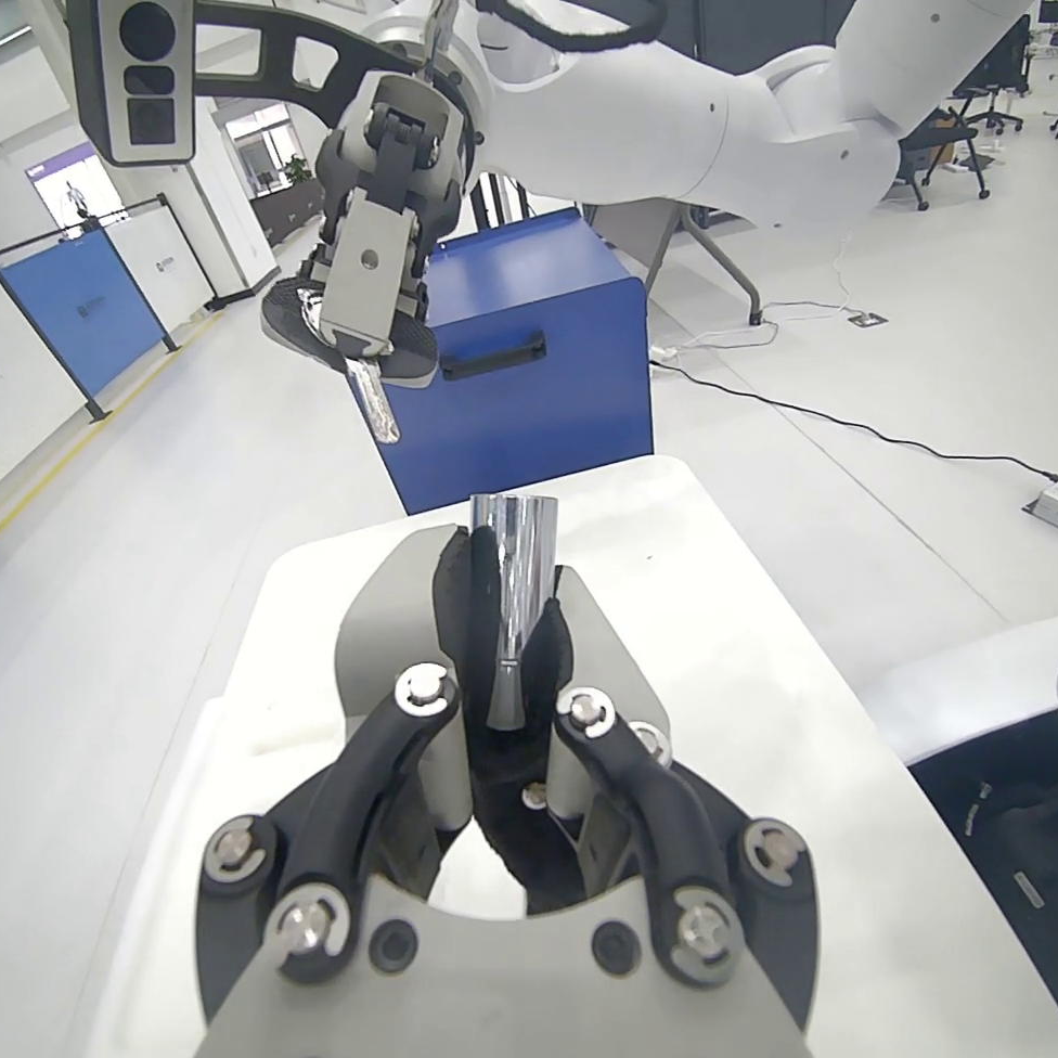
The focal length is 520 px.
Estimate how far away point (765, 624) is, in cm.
47.7
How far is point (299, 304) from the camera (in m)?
0.168
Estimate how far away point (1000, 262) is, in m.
2.304
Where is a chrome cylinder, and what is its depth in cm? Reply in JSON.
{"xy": [525, 523], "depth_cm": 11.6}
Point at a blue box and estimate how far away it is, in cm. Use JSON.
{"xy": [539, 387], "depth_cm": 71.3}
